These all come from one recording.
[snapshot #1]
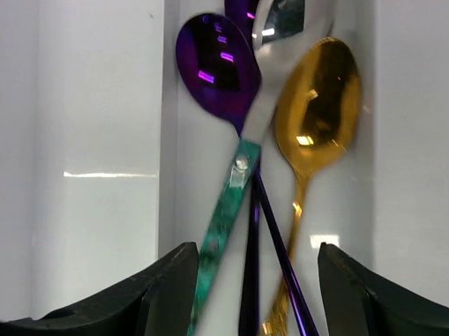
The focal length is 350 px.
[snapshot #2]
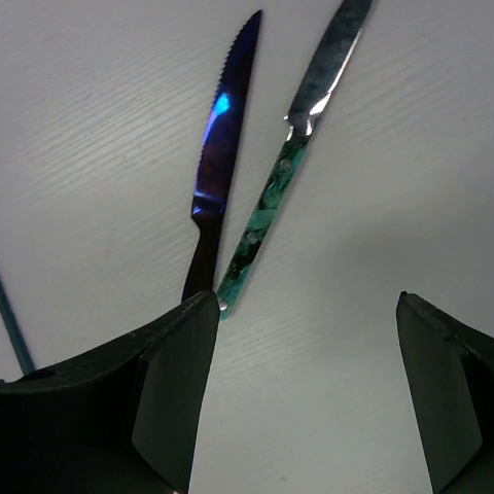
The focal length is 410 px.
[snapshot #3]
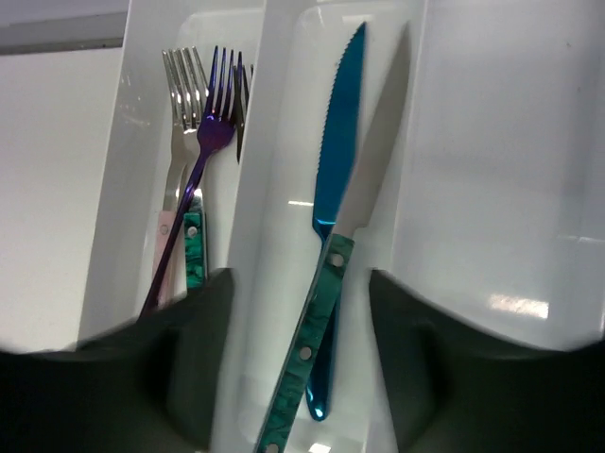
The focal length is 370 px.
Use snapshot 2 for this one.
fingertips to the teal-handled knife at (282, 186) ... 0.094 meters
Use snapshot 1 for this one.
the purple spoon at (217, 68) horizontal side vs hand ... left
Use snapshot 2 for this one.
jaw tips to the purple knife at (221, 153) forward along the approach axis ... 0.104 meters
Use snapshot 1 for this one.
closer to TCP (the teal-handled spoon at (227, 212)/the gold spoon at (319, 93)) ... the teal-handled spoon
